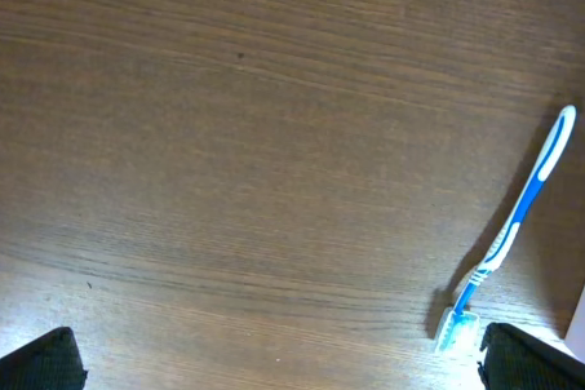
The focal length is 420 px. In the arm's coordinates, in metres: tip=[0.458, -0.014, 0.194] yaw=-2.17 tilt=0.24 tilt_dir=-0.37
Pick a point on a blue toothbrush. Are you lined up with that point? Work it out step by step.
Blue toothbrush: at (459, 327)
Spot straight below the gripper: (302, 184)
Offset right in the picture ≈ 0.115 m
Offset up in the picture ≈ -0.101 m
Picture right, in the arm's axes = (cos(yaw), sin(yaw)) = (cos(-2.17), sin(-2.17)) = (-0.564, -0.826)
Picture up, in the arm's axes = (-sin(yaw), cos(yaw)) = (0.826, -0.564)
Move = offset right * picture right + offset up * picture up = 0.115 * (-0.564, -0.826) + (-0.101) * (0.826, -0.564) = (-0.148, -0.038) m
Target = tip + move = (0.458, -0.014) + (-0.148, -0.038) = (0.310, -0.052) m
Distance to move = sqrt((-0.148)^2 + (-0.038)^2) = 0.153 m
Lined up (within 0.02 m)? 0.153 >= 0.02, so no
